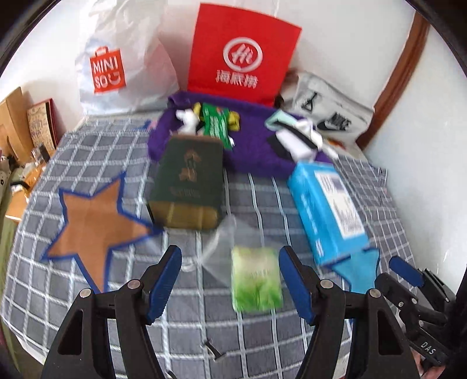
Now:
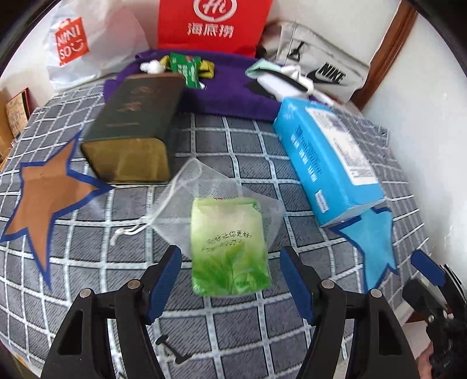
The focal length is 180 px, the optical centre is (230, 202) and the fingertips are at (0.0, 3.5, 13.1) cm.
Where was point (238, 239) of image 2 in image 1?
[263, 275]
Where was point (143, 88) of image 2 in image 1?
[192, 152]
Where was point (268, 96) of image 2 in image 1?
[285, 156]
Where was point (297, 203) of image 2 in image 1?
[301, 248]
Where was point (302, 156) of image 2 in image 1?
[308, 212]
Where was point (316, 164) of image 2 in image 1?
[317, 220]
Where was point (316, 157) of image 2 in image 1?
[318, 215]
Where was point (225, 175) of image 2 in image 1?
[252, 228]
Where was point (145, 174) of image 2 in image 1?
[192, 223]
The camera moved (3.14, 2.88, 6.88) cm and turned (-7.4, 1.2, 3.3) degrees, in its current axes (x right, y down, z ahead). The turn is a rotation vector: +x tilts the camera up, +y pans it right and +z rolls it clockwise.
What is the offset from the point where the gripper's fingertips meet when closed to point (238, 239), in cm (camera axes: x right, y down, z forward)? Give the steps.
Same point in image 1: (263, 275)
Lens distortion: too large to triangulate
Estimated depth ≈ 12.7 cm
Right of the camera = (x - centre x) × depth / focal length = (238 - 230) × 12.7 / 180 = 0.6 cm
Down from the camera = (y - centre y) × depth / focal length = (239 - 202) × 12.7 / 180 = 2.6 cm
Offset = (right, down, depth) - fingertips = (0.6, 2.6, 12.7) - (0.0, 3.5, 13.1) = (0.6, -0.9, -0.4) cm
If I closed now, would that point be between the fingertips? yes
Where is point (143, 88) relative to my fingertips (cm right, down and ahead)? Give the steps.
Same point in image 1: (192, 152)
Lens distortion: too large to triangulate
Estimated depth ≈ 13.7 cm
Right of the camera ≈ -8.7 cm
Down from the camera ≈ -11.5 cm
Offset = (right, down, depth) - fingertips = (-8.7, -11.5, 13.7) - (0.0, 3.5, 13.1) = (-8.7, -15.0, 0.6) cm
If I closed now, would that point be between the fingertips? no
